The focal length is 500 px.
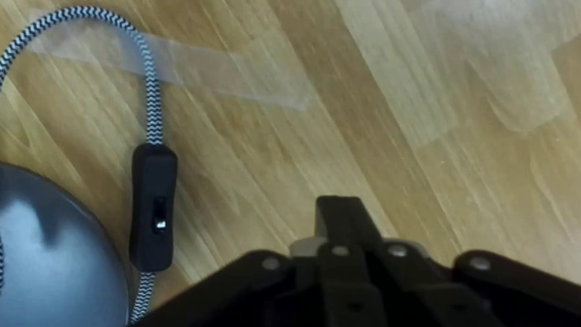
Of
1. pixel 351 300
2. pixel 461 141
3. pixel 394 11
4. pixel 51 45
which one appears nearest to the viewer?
pixel 351 300

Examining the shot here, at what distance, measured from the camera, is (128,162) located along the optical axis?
0.756 feet

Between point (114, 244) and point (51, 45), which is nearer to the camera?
point (51, 45)

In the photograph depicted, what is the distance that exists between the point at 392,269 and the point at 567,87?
0.19 metres

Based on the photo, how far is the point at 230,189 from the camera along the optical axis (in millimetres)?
242

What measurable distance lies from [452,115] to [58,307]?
214 millimetres

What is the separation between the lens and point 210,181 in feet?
0.79

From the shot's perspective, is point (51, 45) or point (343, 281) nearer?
point (343, 281)

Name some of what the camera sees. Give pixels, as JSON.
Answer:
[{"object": "cord switch", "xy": [154, 209]}]

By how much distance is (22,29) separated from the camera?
0.687 ft

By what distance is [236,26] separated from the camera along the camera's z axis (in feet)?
0.74

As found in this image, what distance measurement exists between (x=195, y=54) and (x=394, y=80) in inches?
3.75

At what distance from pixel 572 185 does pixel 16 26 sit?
282mm

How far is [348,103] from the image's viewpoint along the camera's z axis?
0.793ft

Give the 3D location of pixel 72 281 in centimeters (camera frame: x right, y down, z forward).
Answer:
(-10.5, 5.7, 23.2)

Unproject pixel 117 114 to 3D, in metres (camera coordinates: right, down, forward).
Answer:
(-0.080, -0.023, 0.225)

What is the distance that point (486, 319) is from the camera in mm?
96

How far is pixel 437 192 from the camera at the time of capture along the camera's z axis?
0.26 metres
